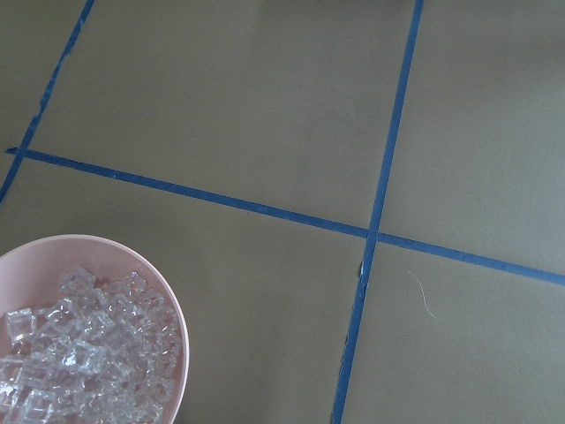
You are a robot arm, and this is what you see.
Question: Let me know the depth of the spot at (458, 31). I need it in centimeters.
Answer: Approximately 49.7 cm

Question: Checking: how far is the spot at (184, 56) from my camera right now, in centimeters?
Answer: Approximately 49.1 cm

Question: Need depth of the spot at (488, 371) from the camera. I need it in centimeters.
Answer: Approximately 39.6 cm

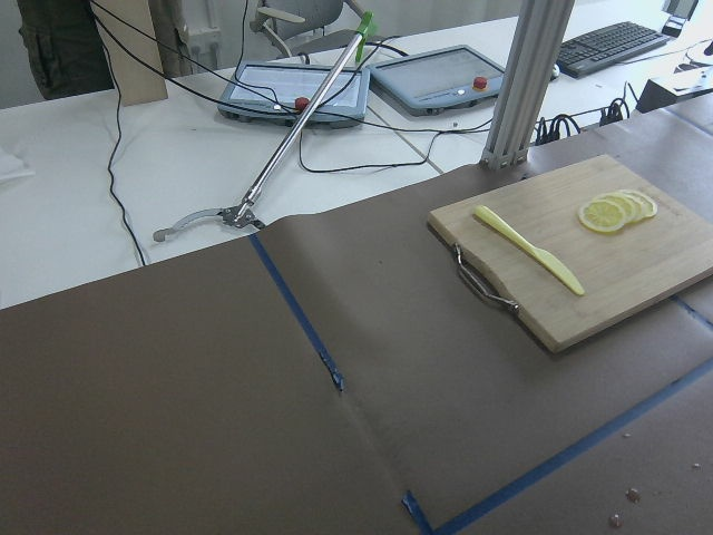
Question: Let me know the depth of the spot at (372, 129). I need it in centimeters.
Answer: Approximately 104.5 cm

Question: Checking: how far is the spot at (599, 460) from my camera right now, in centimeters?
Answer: Approximately 45.5 cm

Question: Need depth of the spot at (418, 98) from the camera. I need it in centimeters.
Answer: Approximately 108.6 cm

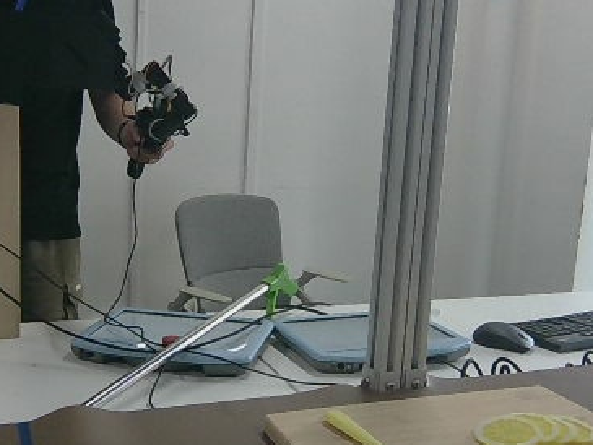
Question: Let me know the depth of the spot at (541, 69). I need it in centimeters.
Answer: Approximately 268.8 cm

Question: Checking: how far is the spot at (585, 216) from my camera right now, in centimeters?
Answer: Approximately 256.3 cm

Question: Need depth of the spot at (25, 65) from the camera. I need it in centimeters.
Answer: Approximately 120.5 cm

